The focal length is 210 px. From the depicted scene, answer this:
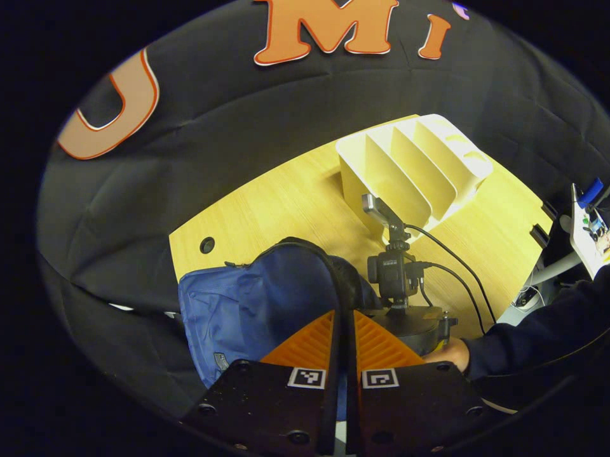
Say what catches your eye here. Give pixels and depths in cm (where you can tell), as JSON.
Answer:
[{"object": "dark sleeve", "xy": [556, 324]}, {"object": "blue schoolbag", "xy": [244, 305]}, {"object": "wooden worktop", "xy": [289, 203], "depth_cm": 58.9}]

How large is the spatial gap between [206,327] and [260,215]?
0.375 meters

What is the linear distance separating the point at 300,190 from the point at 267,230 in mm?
172

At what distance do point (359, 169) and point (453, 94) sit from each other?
2.450 ft

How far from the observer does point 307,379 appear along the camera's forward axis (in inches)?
2.34

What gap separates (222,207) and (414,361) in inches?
26.32

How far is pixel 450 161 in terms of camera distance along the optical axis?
1.297 feet

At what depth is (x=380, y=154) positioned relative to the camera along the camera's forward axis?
1.363 ft

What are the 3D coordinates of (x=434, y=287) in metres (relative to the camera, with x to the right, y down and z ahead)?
(0.290, 0.154, 0.377)

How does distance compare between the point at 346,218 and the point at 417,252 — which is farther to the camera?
the point at 346,218

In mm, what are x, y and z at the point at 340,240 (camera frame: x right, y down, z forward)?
(88, 35, 496)

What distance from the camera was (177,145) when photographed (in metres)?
0.372

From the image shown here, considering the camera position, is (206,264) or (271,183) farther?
(271,183)

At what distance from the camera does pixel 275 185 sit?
2.091 feet

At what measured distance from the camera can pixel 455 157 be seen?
370 mm

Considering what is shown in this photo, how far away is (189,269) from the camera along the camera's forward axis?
1.758 feet

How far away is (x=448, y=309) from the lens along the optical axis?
341 mm
